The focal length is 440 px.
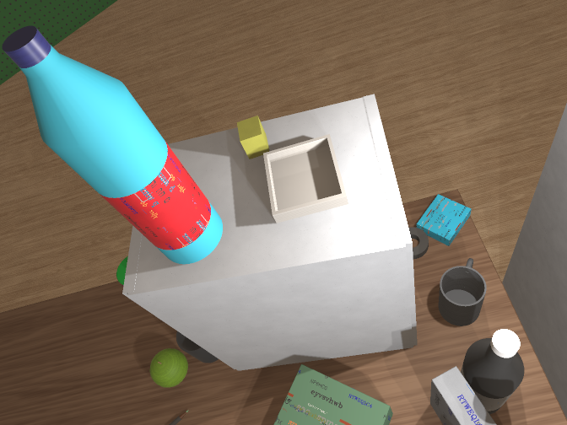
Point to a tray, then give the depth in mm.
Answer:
(304, 179), 588 mm

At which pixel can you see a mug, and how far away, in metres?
[461, 292], 0.865 metres

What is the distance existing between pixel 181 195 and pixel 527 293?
119.4 cm

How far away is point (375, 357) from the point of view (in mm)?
847

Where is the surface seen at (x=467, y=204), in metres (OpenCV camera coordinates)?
(0.745, -0.033, 1.802)

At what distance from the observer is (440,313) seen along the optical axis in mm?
853

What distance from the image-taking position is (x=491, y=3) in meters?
2.387

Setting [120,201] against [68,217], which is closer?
[120,201]

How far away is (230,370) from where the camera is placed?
35.71 inches

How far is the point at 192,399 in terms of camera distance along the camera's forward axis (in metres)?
0.896

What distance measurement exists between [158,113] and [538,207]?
215.4 centimetres

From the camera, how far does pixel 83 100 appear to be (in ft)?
1.205

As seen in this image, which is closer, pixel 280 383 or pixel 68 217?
pixel 280 383

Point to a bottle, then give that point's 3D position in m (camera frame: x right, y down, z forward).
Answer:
(494,368), at (0.273, 0.203, 0.577)

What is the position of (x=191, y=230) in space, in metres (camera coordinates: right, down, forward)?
(-0.108, 0.021, 0.522)

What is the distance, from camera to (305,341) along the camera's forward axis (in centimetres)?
77.1

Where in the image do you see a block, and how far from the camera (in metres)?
[252,137], 0.603 metres

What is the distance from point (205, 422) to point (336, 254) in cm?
54.3

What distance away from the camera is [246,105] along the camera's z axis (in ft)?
8.091

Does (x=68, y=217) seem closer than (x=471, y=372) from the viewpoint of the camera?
No

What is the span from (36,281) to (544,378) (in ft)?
7.204
